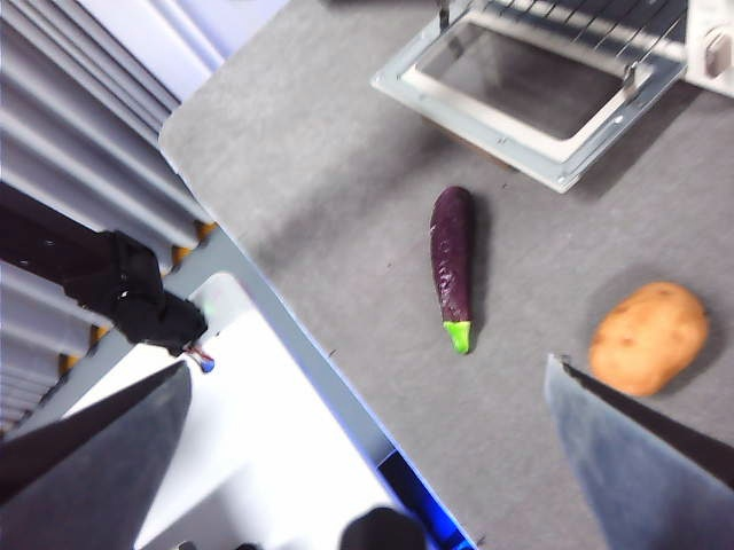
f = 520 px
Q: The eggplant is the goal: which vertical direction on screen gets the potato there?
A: Up
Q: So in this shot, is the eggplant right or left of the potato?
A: Left
